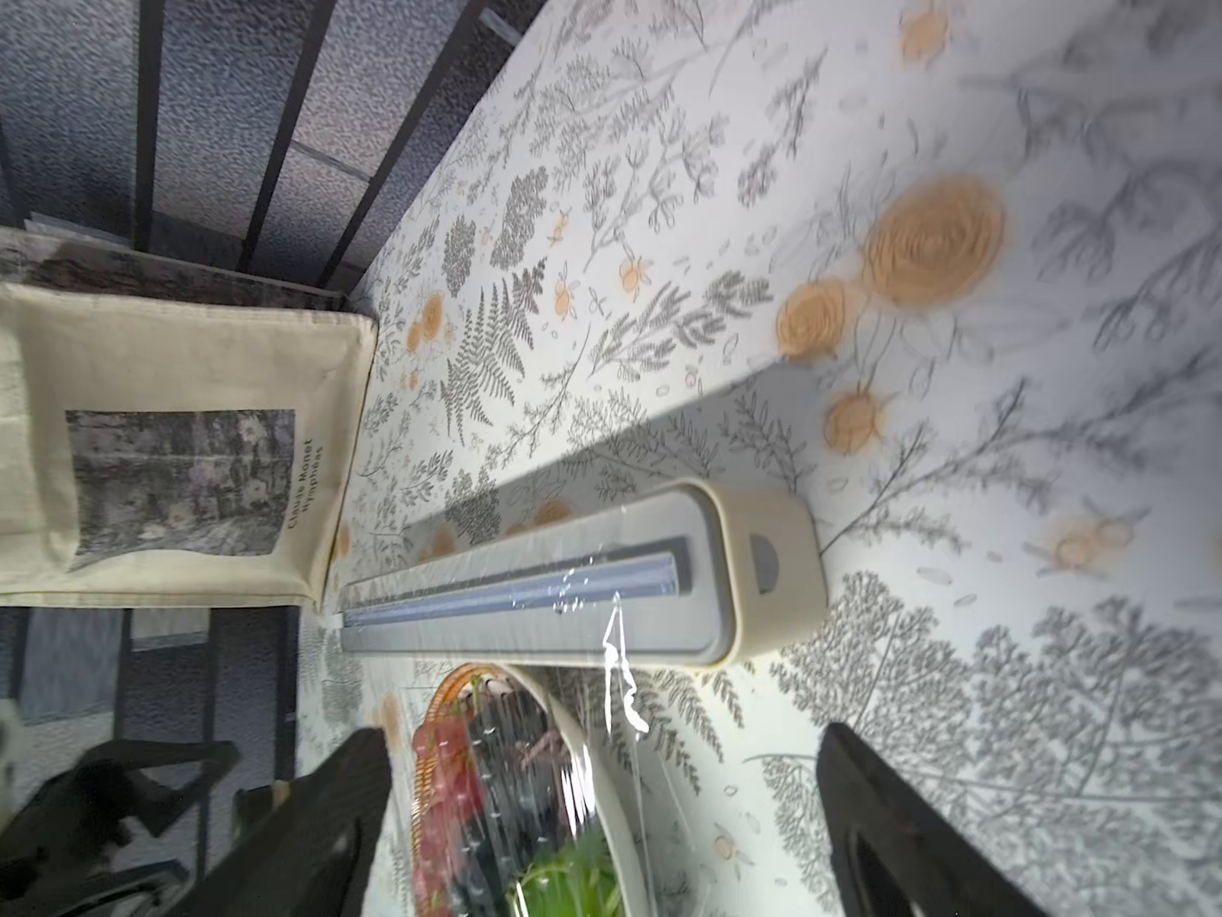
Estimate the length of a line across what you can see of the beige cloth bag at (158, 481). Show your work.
True span: about 30.4 cm
Edge pixels: (157, 606), (160, 300)
Span in the image = sqrt((160 - 157)^2 + (606 - 300)^2) = 306 px
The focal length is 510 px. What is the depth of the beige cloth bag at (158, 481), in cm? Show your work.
Depth = focal length * true span / span in the image = 510 * 30.4 / 306 = 50.7 cm
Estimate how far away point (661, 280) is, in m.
0.250
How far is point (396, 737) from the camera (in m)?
0.448
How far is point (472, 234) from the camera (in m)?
0.406
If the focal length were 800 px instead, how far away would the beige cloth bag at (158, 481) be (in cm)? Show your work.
Depth = focal length * true span / span in the image = 800 * 30.4 / 306 = 79.5 cm
